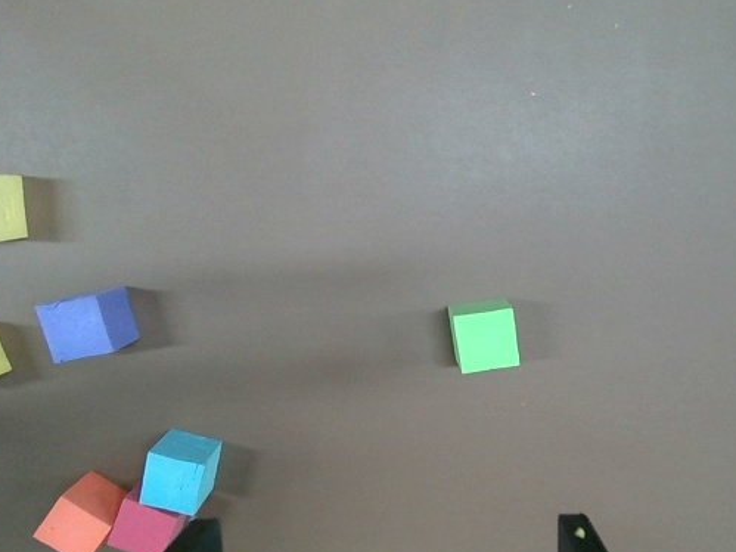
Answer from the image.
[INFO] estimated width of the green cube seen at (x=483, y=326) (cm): 6
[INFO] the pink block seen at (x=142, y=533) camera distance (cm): 60
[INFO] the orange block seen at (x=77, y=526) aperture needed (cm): 6
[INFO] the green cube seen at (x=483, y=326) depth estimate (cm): 56
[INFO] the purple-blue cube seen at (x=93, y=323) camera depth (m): 0.55
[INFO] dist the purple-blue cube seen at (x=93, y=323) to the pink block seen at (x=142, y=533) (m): 0.23
